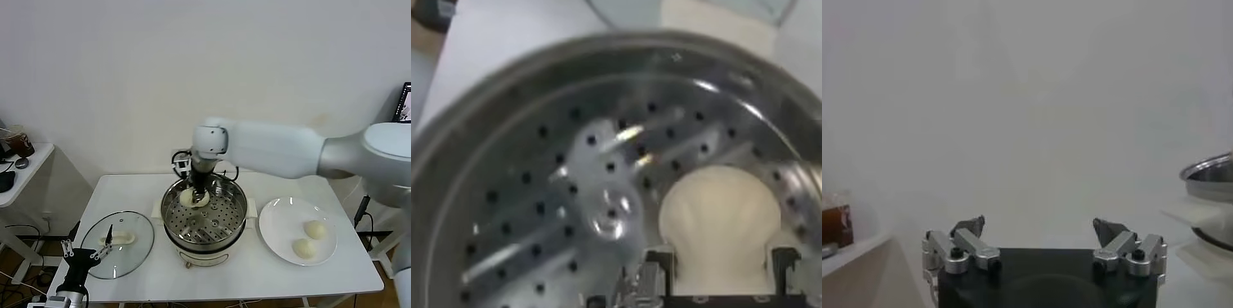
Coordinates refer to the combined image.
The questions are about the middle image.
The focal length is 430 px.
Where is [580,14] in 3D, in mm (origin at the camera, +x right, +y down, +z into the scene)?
(-35, -146, 464)

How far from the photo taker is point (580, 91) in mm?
310

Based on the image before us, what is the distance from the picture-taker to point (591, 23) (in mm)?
465

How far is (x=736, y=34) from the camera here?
453 mm

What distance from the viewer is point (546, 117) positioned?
31.0cm

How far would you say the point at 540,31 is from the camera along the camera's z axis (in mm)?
466

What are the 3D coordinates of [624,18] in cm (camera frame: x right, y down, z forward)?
(1.0, -14.3, 46.1)

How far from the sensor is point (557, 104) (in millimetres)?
311

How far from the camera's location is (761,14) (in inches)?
18.06

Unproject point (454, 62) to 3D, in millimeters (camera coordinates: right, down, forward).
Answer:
(-158, -91, 468)

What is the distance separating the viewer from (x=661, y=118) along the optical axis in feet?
1.018

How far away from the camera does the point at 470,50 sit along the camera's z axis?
0.471 metres
